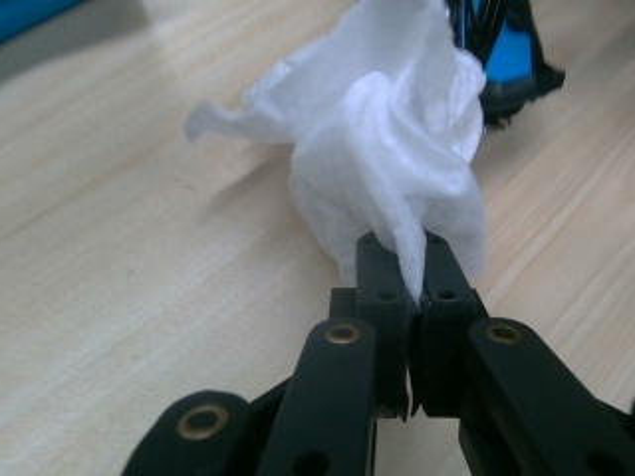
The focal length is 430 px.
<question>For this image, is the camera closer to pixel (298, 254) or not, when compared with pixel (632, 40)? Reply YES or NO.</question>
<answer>YES</answer>
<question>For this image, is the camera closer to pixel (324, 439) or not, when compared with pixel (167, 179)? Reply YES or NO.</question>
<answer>YES</answer>
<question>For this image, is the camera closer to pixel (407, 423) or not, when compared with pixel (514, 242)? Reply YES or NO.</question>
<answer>YES</answer>
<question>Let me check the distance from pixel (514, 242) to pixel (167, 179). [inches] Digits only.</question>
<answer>4.6</answer>
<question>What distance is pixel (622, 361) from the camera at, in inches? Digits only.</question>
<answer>5.2</answer>
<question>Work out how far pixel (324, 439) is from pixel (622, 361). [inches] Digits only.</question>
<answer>5.1</answer>
